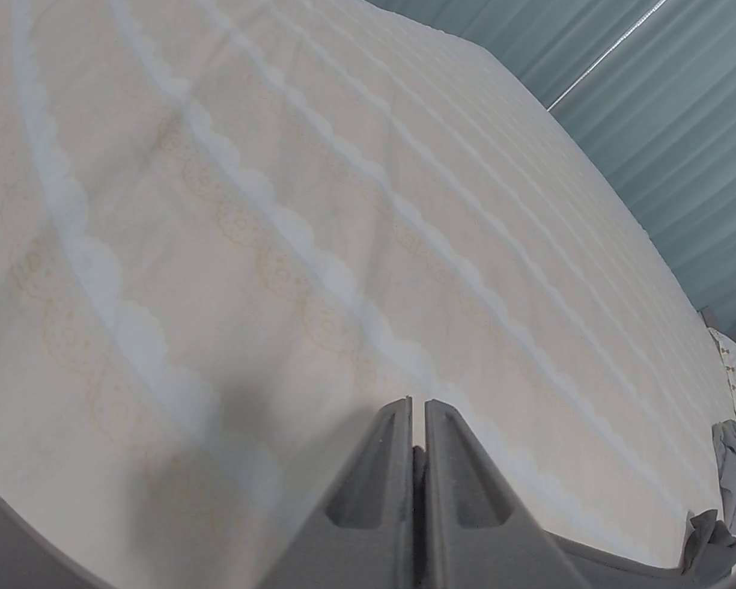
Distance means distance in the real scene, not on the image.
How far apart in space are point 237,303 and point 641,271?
0.723 metres

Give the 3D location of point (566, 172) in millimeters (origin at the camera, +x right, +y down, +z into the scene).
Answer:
(400, -242, 517)

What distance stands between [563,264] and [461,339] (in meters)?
0.199

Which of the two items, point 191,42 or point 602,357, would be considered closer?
point 191,42

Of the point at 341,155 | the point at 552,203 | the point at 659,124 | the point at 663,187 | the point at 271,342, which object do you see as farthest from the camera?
the point at 663,187

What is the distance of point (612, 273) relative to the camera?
1.211ft

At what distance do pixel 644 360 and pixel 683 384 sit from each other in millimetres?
200

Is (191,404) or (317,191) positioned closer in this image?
(191,404)

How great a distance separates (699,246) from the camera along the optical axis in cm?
92.8

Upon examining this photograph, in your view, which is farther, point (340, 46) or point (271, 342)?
point (340, 46)

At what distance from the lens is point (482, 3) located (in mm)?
972

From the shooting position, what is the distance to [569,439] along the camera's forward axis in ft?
0.570

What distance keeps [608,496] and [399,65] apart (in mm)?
478

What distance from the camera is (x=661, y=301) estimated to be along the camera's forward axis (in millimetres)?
487

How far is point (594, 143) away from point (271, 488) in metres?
1.527

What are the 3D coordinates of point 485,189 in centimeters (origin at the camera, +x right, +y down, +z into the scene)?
(11.0, -9.8, 26.8)

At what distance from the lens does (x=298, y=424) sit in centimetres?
11.2

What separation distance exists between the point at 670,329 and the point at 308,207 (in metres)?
0.707

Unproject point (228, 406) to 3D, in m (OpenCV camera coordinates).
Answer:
(-0.048, 0.039, 0.104)

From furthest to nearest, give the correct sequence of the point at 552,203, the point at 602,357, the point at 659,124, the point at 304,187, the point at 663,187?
the point at 663,187
the point at 659,124
the point at 552,203
the point at 602,357
the point at 304,187

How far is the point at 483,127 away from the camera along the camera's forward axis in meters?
0.360

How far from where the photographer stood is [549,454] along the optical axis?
0.160 meters

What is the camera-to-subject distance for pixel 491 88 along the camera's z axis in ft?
1.777
